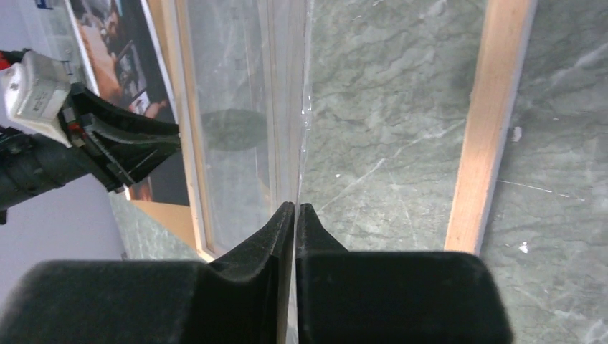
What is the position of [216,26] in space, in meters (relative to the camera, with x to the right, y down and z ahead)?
(-0.093, -0.144, 0.310)

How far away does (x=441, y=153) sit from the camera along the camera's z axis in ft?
0.65

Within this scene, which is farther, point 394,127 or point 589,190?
point 394,127

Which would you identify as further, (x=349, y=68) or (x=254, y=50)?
(x=254, y=50)

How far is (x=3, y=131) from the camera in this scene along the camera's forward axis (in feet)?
0.95

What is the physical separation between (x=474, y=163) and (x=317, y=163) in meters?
0.12

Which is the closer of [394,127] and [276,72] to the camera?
[394,127]

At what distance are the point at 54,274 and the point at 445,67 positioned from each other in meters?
0.20

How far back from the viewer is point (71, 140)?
0.939 feet

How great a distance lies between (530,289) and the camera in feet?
0.60

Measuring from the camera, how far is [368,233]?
0.25 metres

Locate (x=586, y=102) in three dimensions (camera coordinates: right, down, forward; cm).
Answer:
(13.1, -3.2, 14.6)

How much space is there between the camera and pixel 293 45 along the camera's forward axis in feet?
0.83

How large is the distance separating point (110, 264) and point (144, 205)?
625 mm

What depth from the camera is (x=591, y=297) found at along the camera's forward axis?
16.5 centimetres

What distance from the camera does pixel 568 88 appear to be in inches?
5.85

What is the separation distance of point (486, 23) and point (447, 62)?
0.088 ft

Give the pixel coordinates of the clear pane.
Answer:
[236,100]
